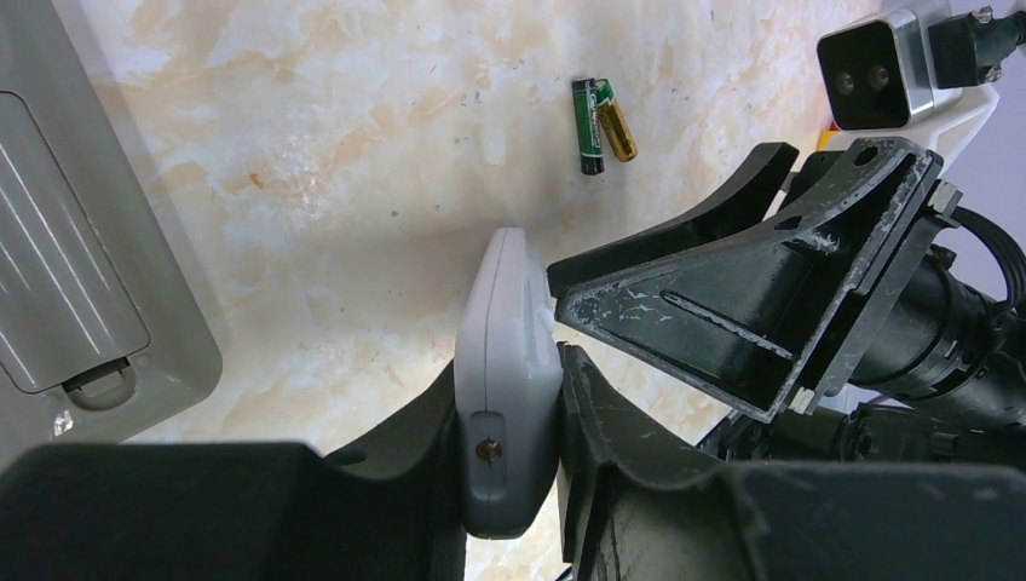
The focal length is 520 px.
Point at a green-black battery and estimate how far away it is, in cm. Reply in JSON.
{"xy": [586, 97], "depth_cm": 23.3}
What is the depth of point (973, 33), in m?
0.18
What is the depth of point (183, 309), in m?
0.13
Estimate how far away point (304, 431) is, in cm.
17.4
